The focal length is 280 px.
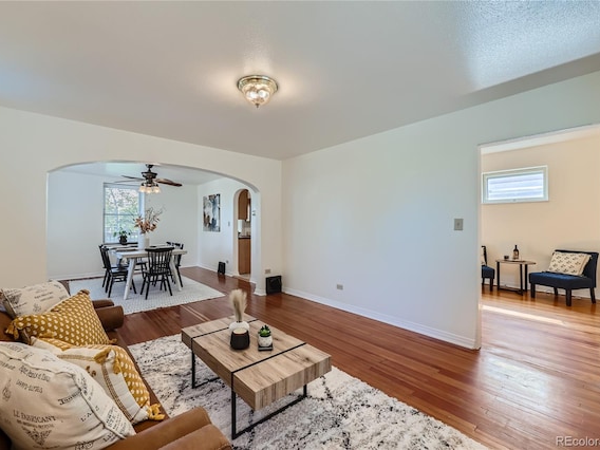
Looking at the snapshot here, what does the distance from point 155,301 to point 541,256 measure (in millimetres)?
6764

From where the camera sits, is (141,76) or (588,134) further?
(588,134)

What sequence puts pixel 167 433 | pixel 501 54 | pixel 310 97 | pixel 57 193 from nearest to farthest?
pixel 167 433 < pixel 501 54 < pixel 310 97 < pixel 57 193

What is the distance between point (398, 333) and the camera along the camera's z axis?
336cm

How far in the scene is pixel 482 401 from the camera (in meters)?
2.09

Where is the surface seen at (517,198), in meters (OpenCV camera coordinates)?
(4.08, -0.51, 5.46)

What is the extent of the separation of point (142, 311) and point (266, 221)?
8.02ft

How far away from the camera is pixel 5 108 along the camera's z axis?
2695 millimetres

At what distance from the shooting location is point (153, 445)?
2.99 ft

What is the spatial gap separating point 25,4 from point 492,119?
12.1 ft

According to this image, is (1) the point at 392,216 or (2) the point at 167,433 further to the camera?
(1) the point at 392,216

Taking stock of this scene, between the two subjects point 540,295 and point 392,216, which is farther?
point 540,295

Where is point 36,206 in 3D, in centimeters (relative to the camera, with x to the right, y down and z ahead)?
(-287, -20, 286)

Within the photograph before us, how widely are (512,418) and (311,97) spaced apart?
2898 mm

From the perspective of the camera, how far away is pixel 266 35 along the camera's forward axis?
1740 millimetres

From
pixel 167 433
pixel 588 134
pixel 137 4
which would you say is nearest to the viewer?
pixel 167 433

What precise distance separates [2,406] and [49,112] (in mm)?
3249

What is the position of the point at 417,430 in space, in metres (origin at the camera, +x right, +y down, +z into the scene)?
(0.73, 1.28, 1.77)

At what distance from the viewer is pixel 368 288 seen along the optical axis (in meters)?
3.93

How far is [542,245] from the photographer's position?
521 centimetres

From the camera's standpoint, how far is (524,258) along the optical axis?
17.8 feet

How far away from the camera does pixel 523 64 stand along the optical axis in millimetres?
2177

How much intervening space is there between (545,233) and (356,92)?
4.86 metres
